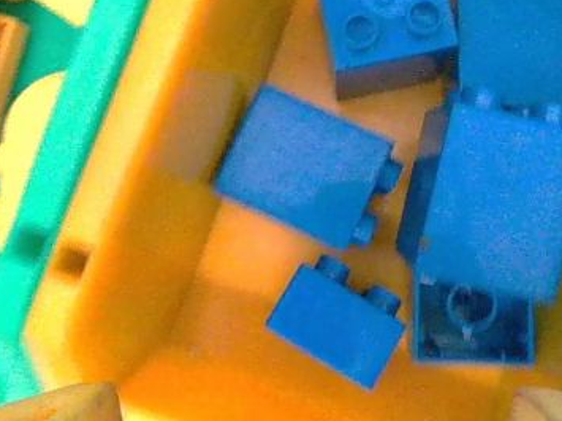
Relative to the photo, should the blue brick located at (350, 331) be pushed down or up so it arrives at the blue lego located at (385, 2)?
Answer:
up
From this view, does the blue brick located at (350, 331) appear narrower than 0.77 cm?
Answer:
no
